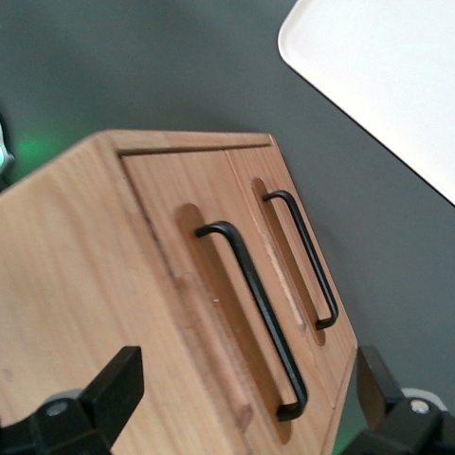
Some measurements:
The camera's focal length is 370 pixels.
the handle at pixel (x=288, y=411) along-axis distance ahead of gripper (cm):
12.8
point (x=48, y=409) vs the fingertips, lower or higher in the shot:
lower
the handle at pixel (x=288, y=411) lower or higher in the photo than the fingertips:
lower
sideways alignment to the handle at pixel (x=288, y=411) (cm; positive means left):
-2.5
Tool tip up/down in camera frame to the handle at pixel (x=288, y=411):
down
